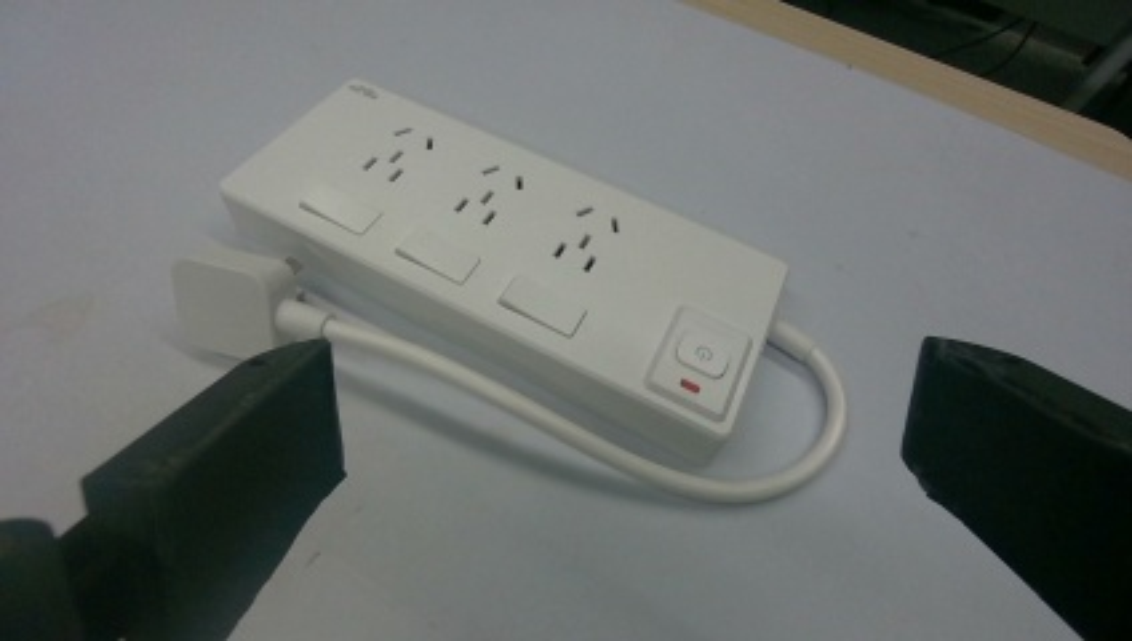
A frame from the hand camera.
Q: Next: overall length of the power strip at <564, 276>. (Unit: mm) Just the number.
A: 209
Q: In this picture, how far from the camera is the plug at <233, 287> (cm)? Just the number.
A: 18.9
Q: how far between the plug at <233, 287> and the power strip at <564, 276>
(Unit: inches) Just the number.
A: 4.4
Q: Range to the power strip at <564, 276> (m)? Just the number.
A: 0.216
